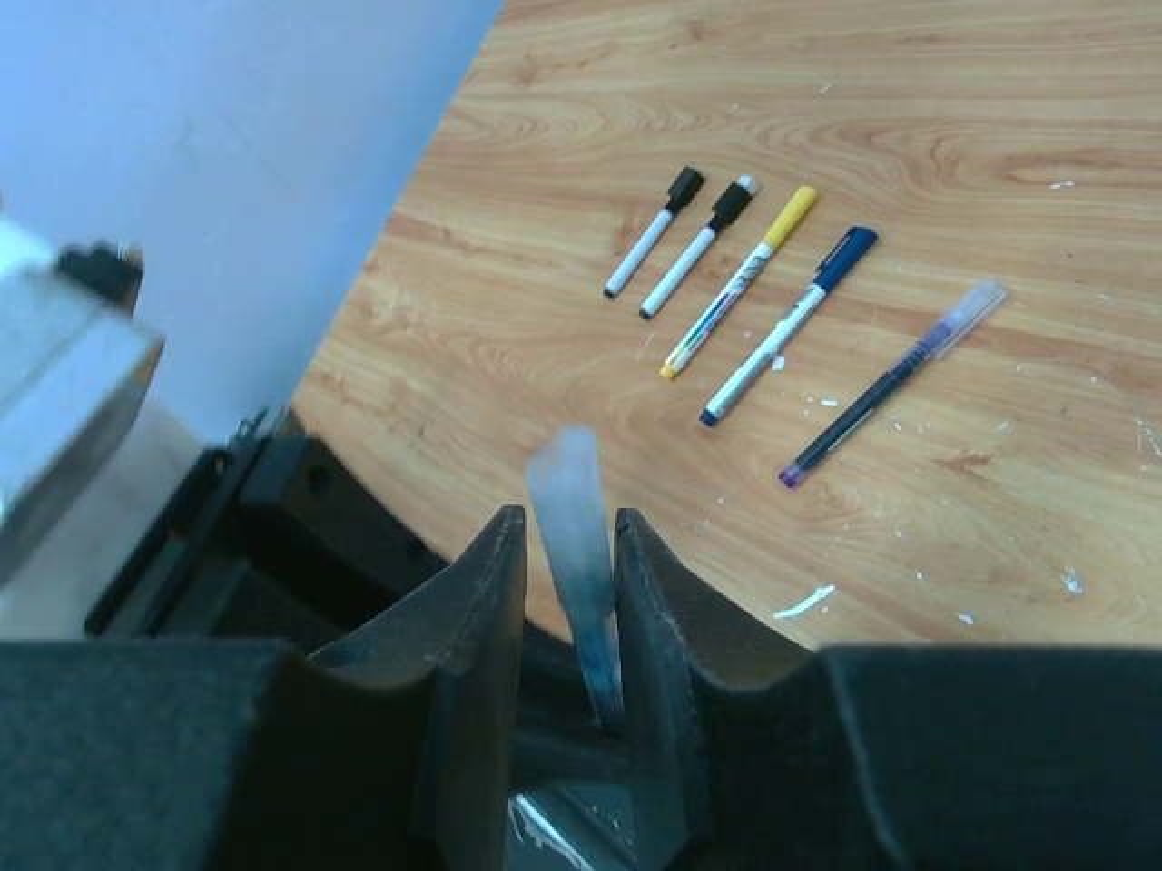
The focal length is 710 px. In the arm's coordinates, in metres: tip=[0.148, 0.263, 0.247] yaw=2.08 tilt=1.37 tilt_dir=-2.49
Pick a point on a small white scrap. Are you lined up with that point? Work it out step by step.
Small white scrap: pixel (821, 594)
Where the gripper would land if lowered vertically: (864, 661)
Offset right in the picture ≈ -0.015 m
Offset up in the picture ≈ 0.033 m
Picture right, in the arm's axes = (cos(yaw), sin(yaw)) = (cos(2.08), sin(2.08)) = (-0.487, 0.873)
Picture up, in the arm's axes = (-sin(yaw), cos(yaw)) = (-0.873, -0.487)
Move = offset right × picture right + offset up × picture up = -0.015 × (-0.487, 0.873) + 0.033 × (-0.873, -0.487) = (-0.022, -0.029) m
Target = tip + move = (0.148, 0.263) + (-0.022, -0.029) = (0.126, 0.234) m
Distance to move = √((-0.022)² + (-0.029)²) = 0.036 m
Lined up (within 0.02 m)? 0.036 ≥ 0.02, so no
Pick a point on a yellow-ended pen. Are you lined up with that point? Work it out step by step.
Yellow-ended pen: pixel (805, 198)
Where the gripper would land if lowered vertically: (864, 661)
Offset right in the picture ≈ 0.016 m, ignoring height (the point only appears left of the landing spot because of the viewpoint)
Offset up in the picture ≈ 0.263 m
Picture right, in the arm's axes = (cos(yaw), sin(yaw)) = (cos(2.08), sin(2.08)) = (-0.487, 0.873)
Picture up, in the arm's axes = (-sin(yaw), cos(yaw)) = (-0.873, -0.487)
Move = offset right × picture right + offset up × picture up = 0.016 × (-0.487, 0.873) + 0.263 × (-0.873, -0.487) = (-0.237, -0.114) m
Target = tip + move = (0.148, 0.263) + (-0.237, -0.114) = (-0.089, 0.149) m
Distance to move = √((-0.237)² + (-0.114)²) = 0.263 m
Lined up (within 0.02 m)? 0.263 ≥ 0.02, so no
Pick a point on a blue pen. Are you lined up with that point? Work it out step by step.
Blue pen: pixel (857, 240)
Where the gripper would land if lowered vertically: (864, 661)
Offset right in the picture ≈ 0.040 m
Offset up in the picture ≈ 0.218 m
Picture right, in the arm's axes = (cos(yaw), sin(yaw)) = (cos(2.08), sin(2.08)) = (-0.487, 0.873)
Picture up, in the arm's axes = (-sin(yaw), cos(yaw)) = (-0.873, -0.487)
Move = offset right × picture right + offset up × picture up = 0.040 × (-0.487, 0.873) + 0.218 × (-0.873, -0.487) = (-0.210, -0.071) m
Target = tip + move = (0.148, 0.263) + (-0.210, -0.071) = (-0.062, 0.192) m
Distance to move = √((-0.210)² + (-0.071)²) = 0.222 m
Lined up (within 0.02 m)? 0.222 ≥ 0.02, so no
